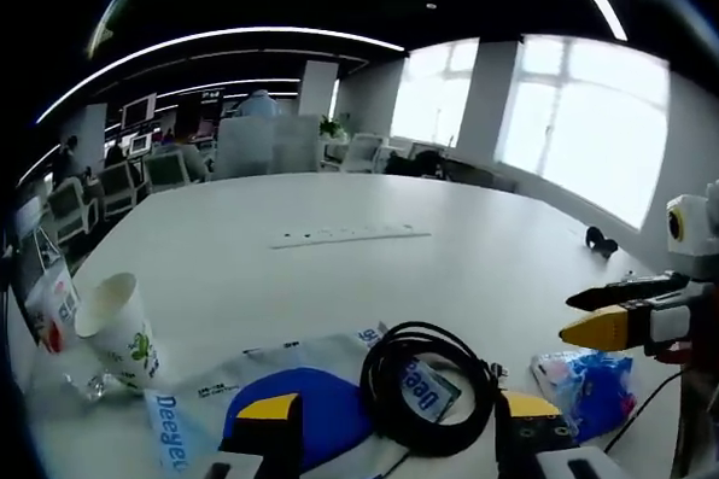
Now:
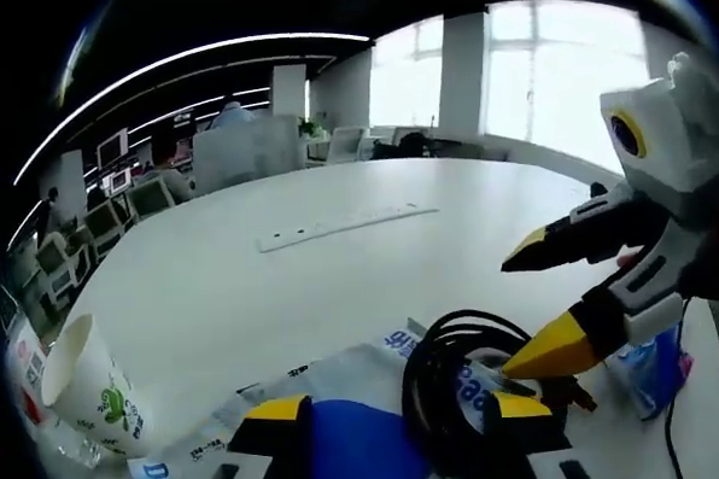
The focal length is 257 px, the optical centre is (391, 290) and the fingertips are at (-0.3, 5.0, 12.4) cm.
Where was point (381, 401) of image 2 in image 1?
[348, 376]
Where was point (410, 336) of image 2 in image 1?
[378, 334]
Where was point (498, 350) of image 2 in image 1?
[442, 356]
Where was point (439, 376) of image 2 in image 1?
[384, 367]
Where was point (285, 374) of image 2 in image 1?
[281, 345]
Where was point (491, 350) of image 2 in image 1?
[436, 355]
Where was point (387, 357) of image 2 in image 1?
[358, 347]
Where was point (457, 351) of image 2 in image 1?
[408, 351]
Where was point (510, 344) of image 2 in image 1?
[455, 353]
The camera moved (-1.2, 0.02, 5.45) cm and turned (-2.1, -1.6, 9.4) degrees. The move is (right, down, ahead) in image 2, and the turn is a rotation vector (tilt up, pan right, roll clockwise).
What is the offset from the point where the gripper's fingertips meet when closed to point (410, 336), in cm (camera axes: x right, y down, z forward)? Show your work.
Same point in image 1: (378, 334)
Lens distortion: small
With the camera's turn undone = (378, 334) rotated by (2.1, 1.6, -9.4) degrees = (392, 325)
Shift in x = 392 - 410 = -18 px
Pixels from centre = 392 - 391 = 1 px
Depth = (focal length · move right - pixels from centre · move ahead) / shift = (257 · (-1.2) - 1 · 5.45) / (-18) = (-308.4 - 5.45) / (-18) = -313.85 / (-18) = 17.4 cm
Right of the camera = (x - centre x) · depth / focal length = (410 - 391) · 17.4 / 257 = 1.3 cm
Down from the camera = (y - centre y) · depth / focal length = (336 - 290) · 17.4 / 257 = 3.1 cm
Offset = (right, down, depth) - fingertips = (1.3, 3.1, 17.4) - (-0.3, 5.0, 12.4) = (1.6, -1.9, 5.0) cm
Is that point where the fingertips would close? no
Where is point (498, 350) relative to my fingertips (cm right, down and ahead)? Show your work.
Same point in image 1: (442, 356)
Lens distortion: too large to triangulate
Depth ≈ 16.4 cm
Right of the camera ≈ 7.5 cm
Down from the camera ≈ 4.1 cm
Offset = (right, down, depth) - fingertips = (7.5, 4.1, 16.4) - (-0.3, 5.0, 12.4) = (7.8, -0.9, 4.0) cm
Is that point where the fingertips would close? no
